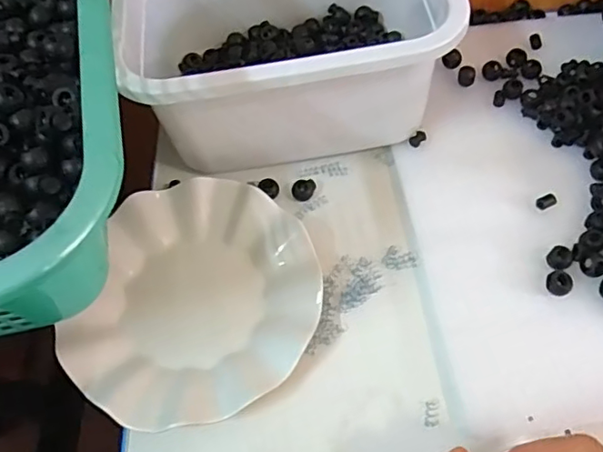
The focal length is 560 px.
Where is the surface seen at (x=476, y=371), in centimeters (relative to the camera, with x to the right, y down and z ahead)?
(11.8, 9.8, 37.8)

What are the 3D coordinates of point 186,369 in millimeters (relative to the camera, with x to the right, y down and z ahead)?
(-79, 99, 388)

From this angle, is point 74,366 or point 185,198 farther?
point 185,198

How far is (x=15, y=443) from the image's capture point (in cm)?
48.1

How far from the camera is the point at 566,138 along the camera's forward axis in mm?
466

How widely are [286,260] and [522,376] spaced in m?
0.183

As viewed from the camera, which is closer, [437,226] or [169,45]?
[437,226]

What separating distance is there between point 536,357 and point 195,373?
0.763 feet

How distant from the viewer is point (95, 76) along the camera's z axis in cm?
26.9

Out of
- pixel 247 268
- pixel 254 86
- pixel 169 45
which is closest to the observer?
pixel 254 86

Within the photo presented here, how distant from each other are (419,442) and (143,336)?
0.203 meters

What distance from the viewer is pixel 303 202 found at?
0.461 meters

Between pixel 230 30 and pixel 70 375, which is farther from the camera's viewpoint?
pixel 230 30

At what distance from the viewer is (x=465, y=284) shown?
0.409 meters

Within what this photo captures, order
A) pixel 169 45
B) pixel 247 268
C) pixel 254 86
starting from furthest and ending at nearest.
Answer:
pixel 169 45 → pixel 247 268 → pixel 254 86

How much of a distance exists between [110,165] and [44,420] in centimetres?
37.1

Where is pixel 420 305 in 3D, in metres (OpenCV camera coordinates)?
(0.087, 0.058, 0.408)

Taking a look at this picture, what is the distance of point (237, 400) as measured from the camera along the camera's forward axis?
14.12 inches

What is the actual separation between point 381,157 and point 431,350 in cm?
17.3

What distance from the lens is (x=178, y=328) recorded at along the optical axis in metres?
0.407

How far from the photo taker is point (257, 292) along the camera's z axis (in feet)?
1.369

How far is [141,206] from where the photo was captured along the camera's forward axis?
0.441m

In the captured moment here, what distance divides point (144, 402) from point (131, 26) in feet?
0.895
